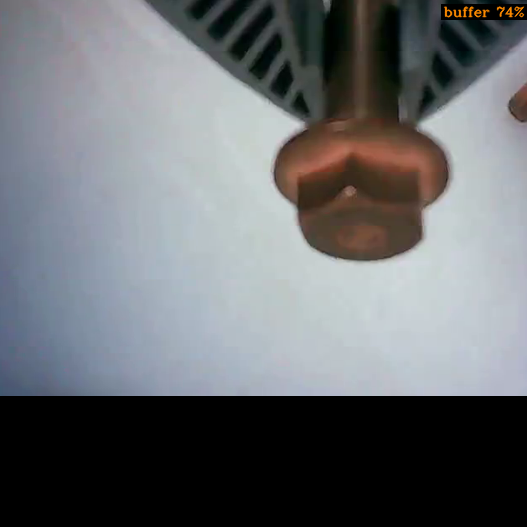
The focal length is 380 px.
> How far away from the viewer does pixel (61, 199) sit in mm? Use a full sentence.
The estimated depth of pixel (61, 199) from the camera is 275 millimeters.
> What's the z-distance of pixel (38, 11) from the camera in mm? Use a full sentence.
The estimated depth of pixel (38, 11) from the camera is 269 millimeters.
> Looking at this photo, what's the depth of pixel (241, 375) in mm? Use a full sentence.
The camera sees pixel (241, 375) at a depth of 260 millimeters.
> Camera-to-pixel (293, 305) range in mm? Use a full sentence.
Pixel (293, 305) has a depth from the camera of 253 millimeters.
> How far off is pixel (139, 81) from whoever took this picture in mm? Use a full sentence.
The camera sees pixel (139, 81) at a depth of 261 millimeters.
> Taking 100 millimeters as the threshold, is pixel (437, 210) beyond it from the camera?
yes
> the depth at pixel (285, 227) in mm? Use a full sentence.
Along the camera's viewing axis, pixel (285, 227) is 252 millimeters out.
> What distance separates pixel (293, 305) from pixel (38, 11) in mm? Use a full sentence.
A straight line from pixel (293, 305) to pixel (38, 11) would be 273 millimeters long.
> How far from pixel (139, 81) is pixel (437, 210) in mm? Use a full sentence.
The segment joining pixel (437, 210) and pixel (139, 81) has a length of 214 millimeters.
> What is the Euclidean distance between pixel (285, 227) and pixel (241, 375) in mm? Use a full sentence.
The segment joining pixel (285, 227) and pixel (241, 375) has a length of 106 millimeters.
